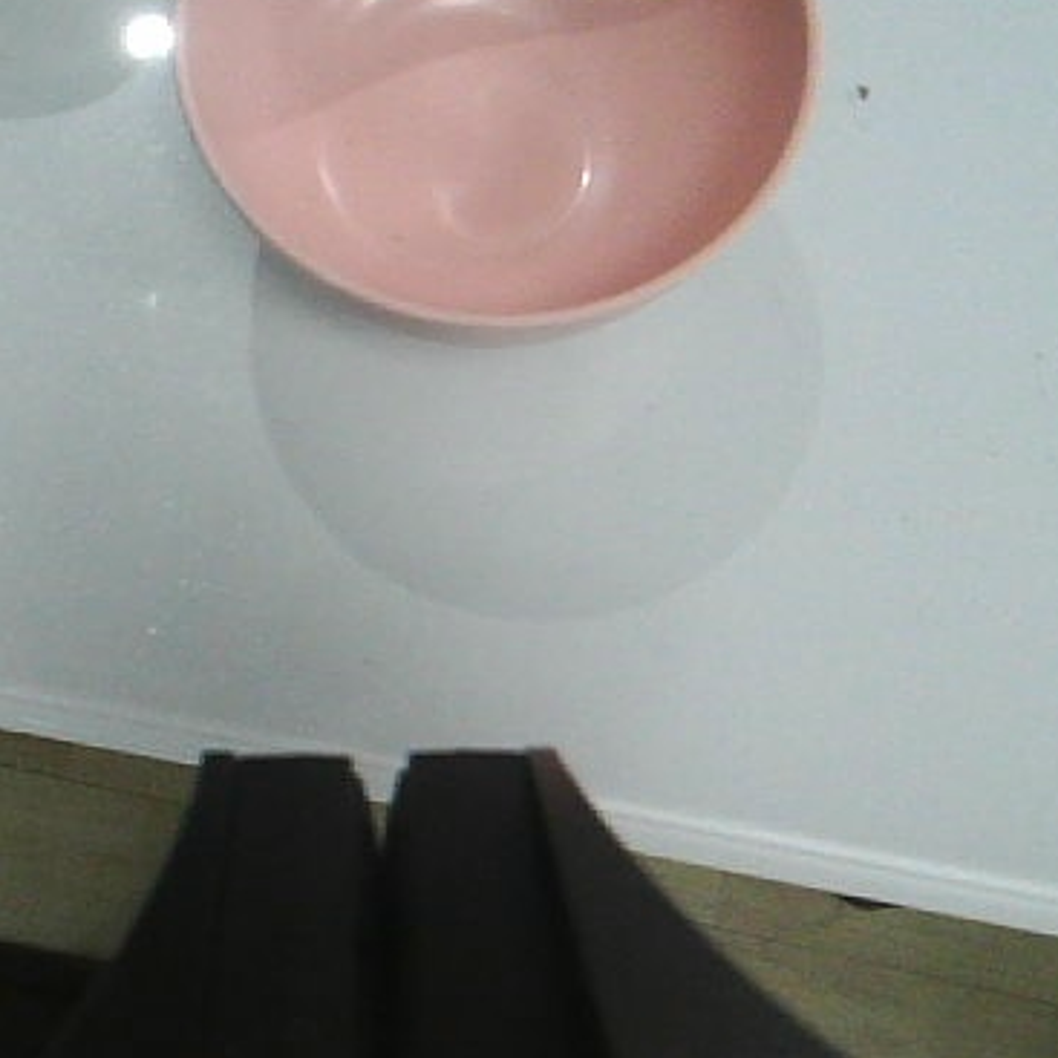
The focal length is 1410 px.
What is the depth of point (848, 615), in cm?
31.4
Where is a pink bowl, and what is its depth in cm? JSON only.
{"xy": [494, 56], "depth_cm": 34.2}
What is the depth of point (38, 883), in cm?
106.3
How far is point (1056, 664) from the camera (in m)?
0.31
